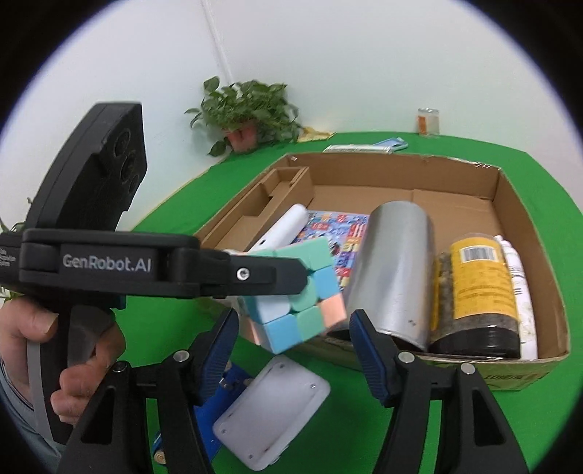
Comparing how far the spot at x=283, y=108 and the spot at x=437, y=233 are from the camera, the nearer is the spot at x=437, y=233.
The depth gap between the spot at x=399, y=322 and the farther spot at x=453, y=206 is 18.7 cm.
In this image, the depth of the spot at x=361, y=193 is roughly 41.9 cm.
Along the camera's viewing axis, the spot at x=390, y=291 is 15.0 cm out.
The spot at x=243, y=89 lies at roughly 73.7 cm from the camera.
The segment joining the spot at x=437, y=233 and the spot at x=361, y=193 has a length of 18.0 cm.
